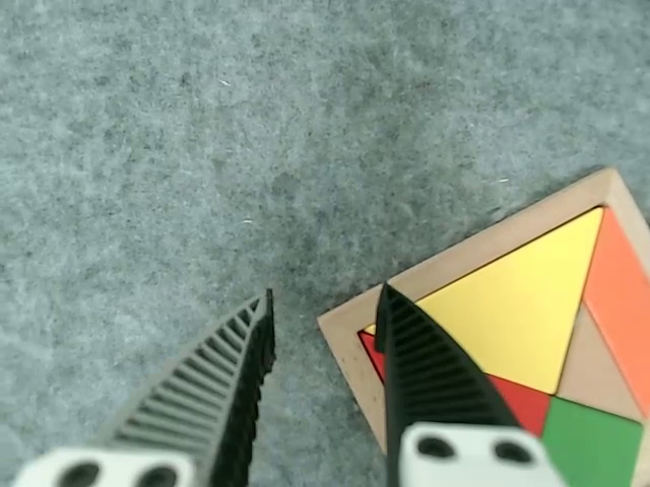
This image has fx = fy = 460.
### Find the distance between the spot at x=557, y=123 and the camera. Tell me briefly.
In this image, the depth of the spot at x=557, y=123 is roughly 15.7cm.

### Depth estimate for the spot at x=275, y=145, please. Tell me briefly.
In camera coordinates, the spot at x=275, y=145 has a depth of 14.9cm.

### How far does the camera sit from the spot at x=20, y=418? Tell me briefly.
The spot at x=20, y=418 lies at roughly 13.7cm from the camera.

